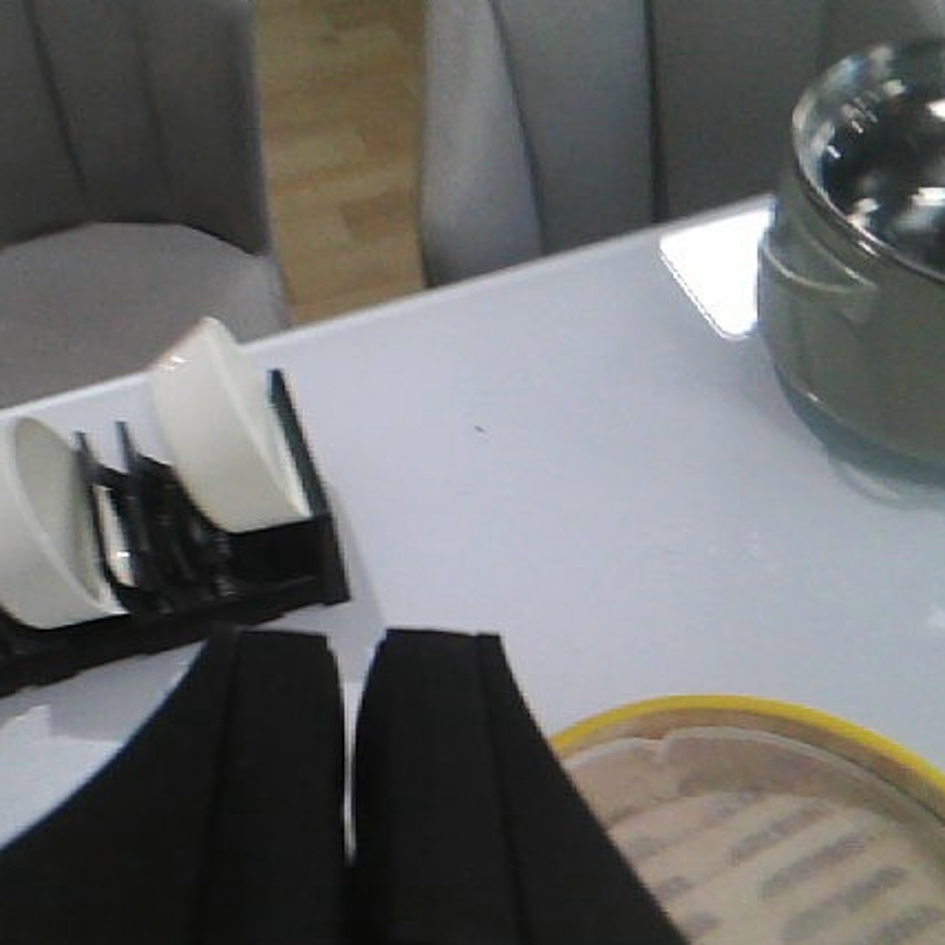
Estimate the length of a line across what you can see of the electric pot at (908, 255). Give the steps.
True size ≈ 23.9 cm
Edges: (907, 45), (907, 453)
Size in the image = 453 - 45 = 408 px
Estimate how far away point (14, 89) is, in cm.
126.7
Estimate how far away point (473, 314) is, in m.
0.77
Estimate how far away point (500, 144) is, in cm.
85.7
